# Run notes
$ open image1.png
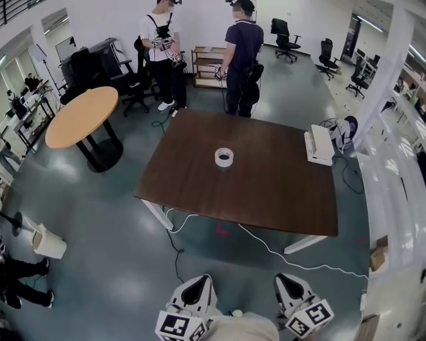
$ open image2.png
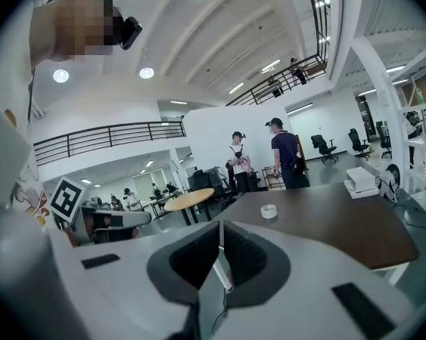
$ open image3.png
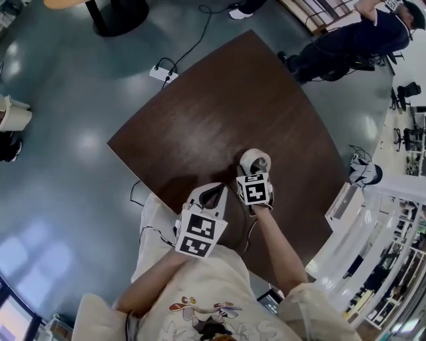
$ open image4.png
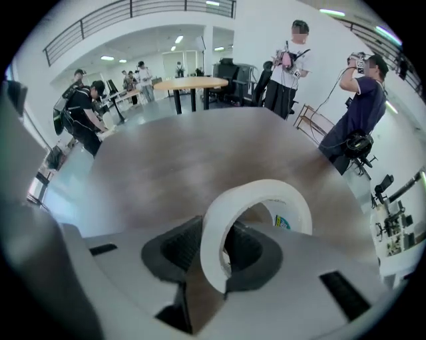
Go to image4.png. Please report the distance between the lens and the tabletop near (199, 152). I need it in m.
0.26
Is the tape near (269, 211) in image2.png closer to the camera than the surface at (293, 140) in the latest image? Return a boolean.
false
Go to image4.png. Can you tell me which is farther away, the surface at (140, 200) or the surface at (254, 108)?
surface at (254, 108)
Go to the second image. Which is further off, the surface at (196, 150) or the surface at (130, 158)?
surface at (196, 150)
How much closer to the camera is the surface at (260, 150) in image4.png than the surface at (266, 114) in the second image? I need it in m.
2.35
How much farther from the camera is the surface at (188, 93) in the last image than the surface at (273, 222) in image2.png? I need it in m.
2.74
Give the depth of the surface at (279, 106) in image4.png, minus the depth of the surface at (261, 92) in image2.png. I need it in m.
-2.73
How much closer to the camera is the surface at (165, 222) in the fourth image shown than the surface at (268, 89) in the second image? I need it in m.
3.49
